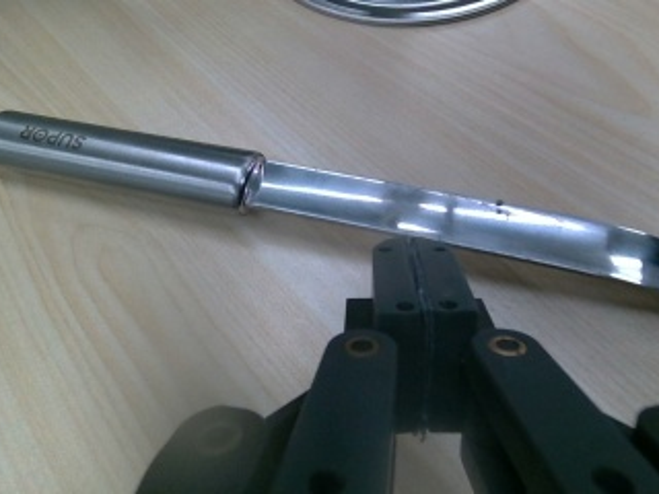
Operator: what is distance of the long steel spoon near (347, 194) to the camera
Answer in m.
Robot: 0.119
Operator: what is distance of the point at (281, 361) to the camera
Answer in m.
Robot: 0.128
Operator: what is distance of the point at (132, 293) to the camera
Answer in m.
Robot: 0.144
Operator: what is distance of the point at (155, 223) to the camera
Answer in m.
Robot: 0.154
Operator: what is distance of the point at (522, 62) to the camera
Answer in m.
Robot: 0.162
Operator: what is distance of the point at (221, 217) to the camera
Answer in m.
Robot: 0.151
